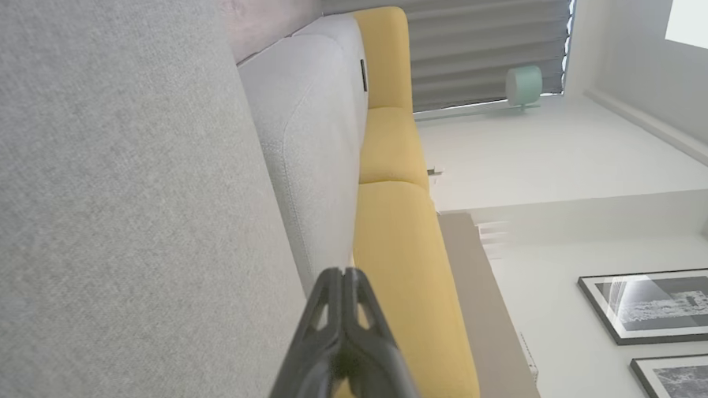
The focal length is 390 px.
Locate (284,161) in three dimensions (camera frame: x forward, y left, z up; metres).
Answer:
(0.638, 0.114, 0.060)

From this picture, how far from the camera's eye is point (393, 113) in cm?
272.9

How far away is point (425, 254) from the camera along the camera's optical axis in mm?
1281

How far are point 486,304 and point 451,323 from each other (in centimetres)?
51.9

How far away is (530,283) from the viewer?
1916mm

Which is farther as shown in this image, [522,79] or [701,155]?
[522,79]

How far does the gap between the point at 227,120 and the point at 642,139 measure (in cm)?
308.5

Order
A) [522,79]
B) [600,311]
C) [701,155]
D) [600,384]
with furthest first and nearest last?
1. [522,79]
2. [701,155]
3. [600,311]
4. [600,384]

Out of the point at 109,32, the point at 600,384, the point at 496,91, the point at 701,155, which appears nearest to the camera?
the point at 109,32

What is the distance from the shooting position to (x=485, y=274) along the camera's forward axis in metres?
1.627

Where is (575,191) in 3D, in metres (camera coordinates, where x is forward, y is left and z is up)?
(2.126, -1.195, 0.036)

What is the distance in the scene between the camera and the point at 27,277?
0.410ft

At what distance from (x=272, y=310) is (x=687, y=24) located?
130.30 inches

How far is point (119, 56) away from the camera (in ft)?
0.625

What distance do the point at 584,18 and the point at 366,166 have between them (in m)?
2.739

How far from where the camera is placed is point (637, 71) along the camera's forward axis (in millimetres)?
3051

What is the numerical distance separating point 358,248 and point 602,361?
1073mm

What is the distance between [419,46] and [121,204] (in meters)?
3.764

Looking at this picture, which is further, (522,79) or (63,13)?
(522,79)

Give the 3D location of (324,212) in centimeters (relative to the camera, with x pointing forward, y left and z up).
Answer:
(77.1, 6.0, -2.8)

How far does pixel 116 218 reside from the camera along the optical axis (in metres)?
0.170

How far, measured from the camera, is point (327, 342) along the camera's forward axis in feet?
0.245
